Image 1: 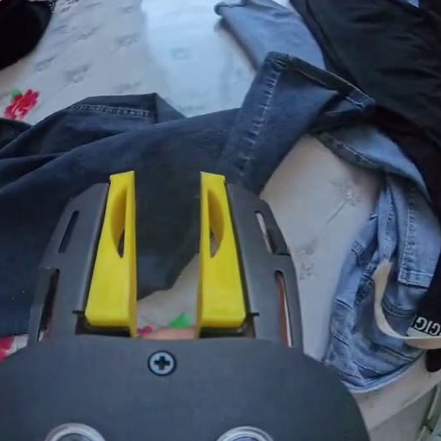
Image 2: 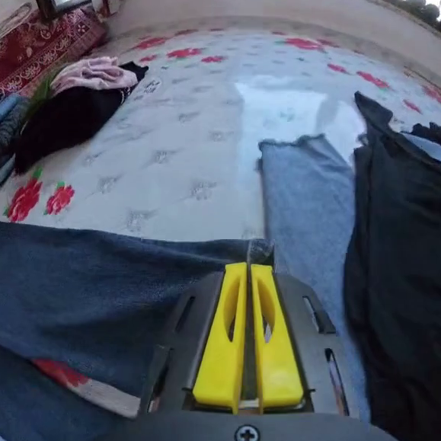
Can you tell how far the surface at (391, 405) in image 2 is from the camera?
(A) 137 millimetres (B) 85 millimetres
(A)
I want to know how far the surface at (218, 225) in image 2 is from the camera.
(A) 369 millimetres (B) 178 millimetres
(A)
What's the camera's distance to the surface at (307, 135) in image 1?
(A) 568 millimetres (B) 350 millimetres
(B)
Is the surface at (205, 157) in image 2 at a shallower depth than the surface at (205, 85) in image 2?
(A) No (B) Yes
(B)
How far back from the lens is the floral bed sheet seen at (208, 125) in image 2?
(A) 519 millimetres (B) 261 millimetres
(A)
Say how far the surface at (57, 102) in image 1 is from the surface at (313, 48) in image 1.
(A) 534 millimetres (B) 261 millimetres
(A)
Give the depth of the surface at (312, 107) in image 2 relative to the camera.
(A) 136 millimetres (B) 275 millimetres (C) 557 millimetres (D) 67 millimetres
(C)
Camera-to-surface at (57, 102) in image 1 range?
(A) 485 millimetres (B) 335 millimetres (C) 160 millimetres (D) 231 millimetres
(B)
